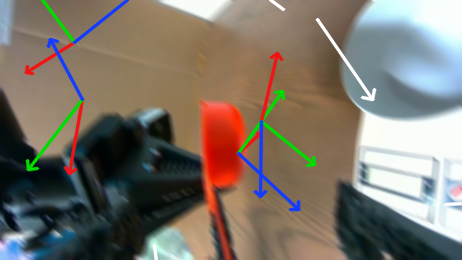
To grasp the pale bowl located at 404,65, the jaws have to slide right.
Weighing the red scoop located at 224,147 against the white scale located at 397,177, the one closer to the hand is the red scoop.
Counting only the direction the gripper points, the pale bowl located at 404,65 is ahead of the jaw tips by 5.8 inches.
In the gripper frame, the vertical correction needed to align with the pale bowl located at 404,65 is 1.4 inches up.
